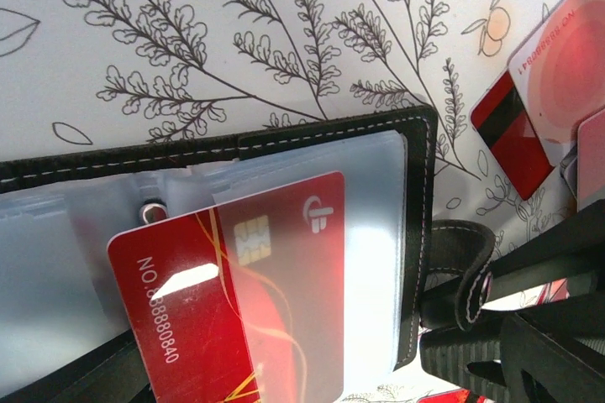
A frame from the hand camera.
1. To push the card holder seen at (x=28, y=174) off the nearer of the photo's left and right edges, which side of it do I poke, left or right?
Right
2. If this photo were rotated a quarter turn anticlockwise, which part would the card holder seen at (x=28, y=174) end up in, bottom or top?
Bottom
